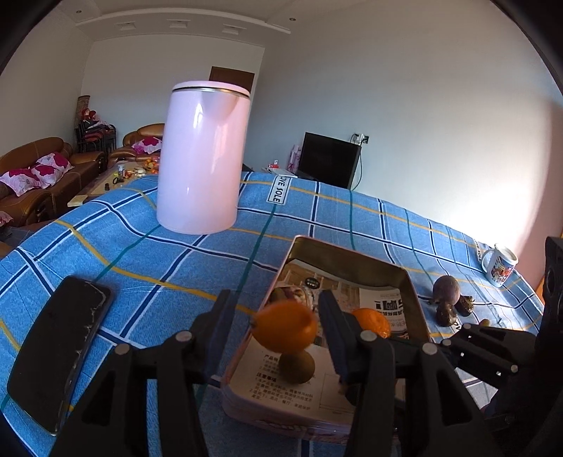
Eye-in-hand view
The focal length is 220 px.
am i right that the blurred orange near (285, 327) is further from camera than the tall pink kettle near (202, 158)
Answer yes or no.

No

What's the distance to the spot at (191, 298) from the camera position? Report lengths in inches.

7.3 inches

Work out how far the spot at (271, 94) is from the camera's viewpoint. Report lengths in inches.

117.2 inches

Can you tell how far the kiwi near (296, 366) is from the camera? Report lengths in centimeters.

13.4 centimeters

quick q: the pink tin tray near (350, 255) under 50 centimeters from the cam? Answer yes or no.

Yes

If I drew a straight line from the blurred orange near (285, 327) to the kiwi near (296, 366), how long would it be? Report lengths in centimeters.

5.5 centimeters

